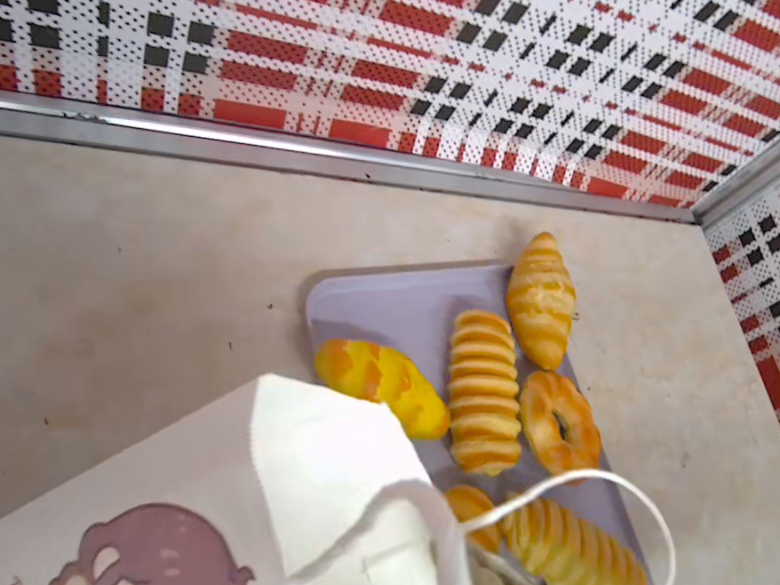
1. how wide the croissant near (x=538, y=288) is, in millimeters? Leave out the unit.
67
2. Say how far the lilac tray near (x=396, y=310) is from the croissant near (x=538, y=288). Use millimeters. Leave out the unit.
143
